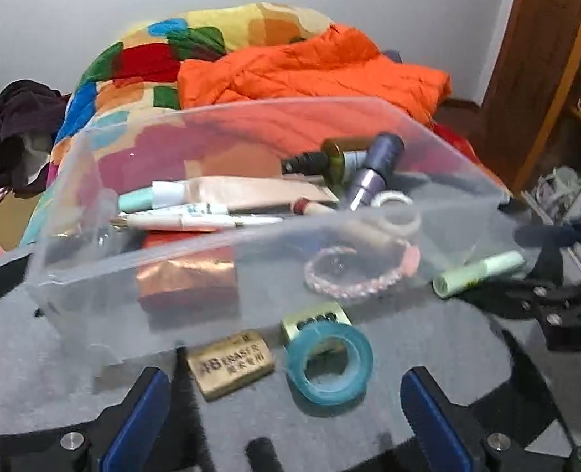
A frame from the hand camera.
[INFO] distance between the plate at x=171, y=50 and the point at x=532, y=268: can't see any plate
[INFO] the colourful quilt at x=154, y=51 range from camera: 26 inches
[INFO] pixel of the teal tape roll: x=329, y=366
[INFO] the pale green tube at x=479, y=273 distance from viewpoint: 8 inches
